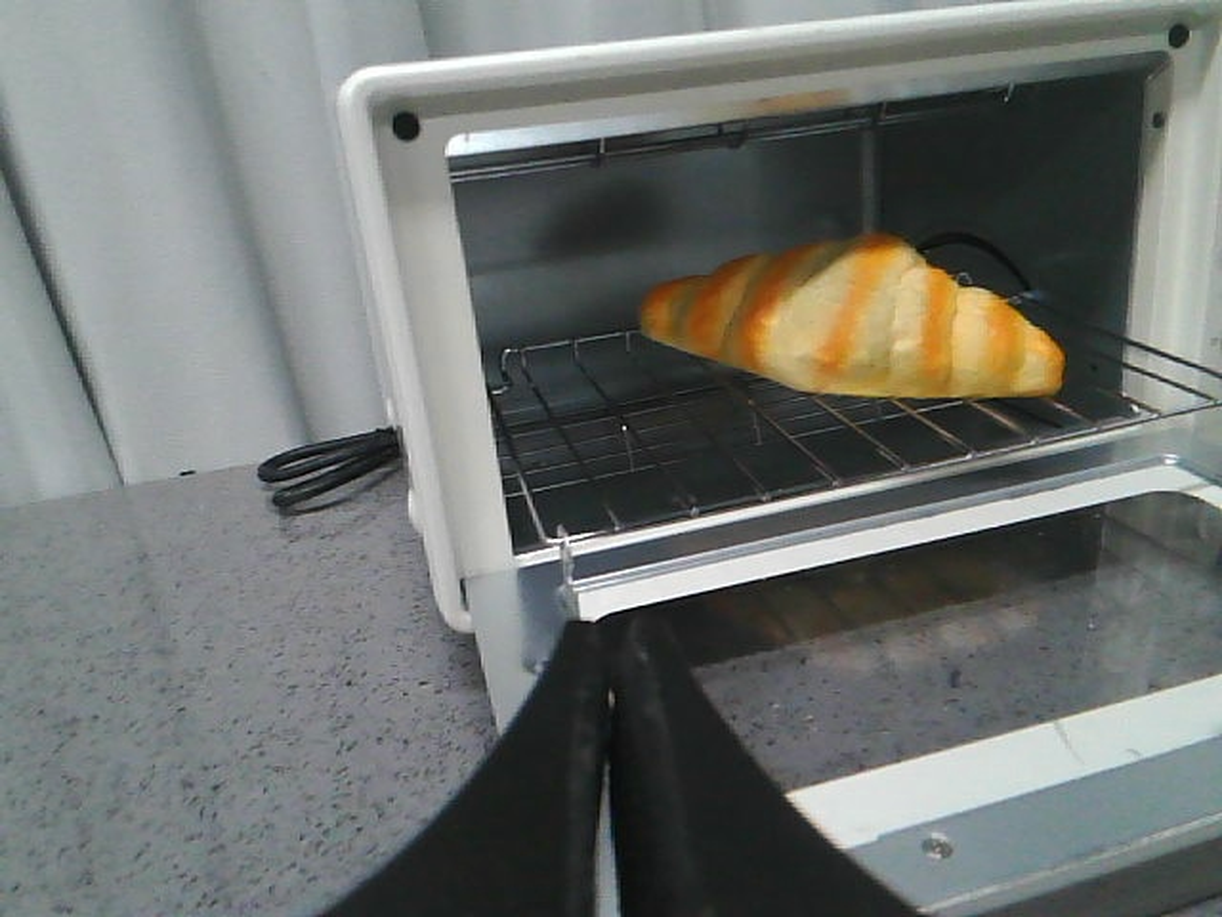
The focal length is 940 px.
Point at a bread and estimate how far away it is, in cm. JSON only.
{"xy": [854, 316], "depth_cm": 32.2}
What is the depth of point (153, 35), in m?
0.493
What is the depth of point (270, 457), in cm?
56.1
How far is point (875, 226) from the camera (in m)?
0.535
